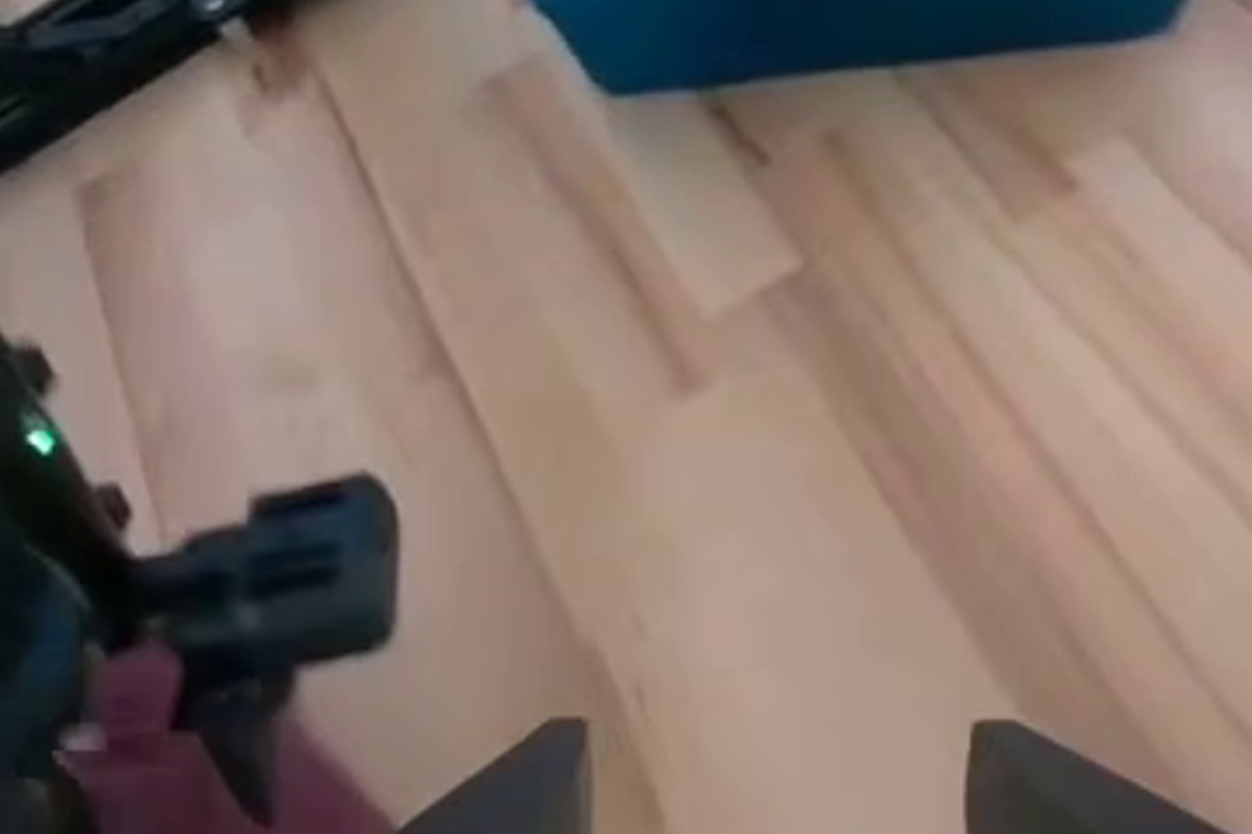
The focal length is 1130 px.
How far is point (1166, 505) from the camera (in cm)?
34.5
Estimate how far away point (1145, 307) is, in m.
0.373
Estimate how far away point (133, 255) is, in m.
0.520
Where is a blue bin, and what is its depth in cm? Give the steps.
Pixel: (728, 15)
Endpoints: (551, 19), (1173, 19)
Span in pixels = 1173 - 551 = 622 px
True span: about 23.2 cm
Distance = focal length * true span / span in pixels = 1130 * 23.2 / 622 = 42.1 cm
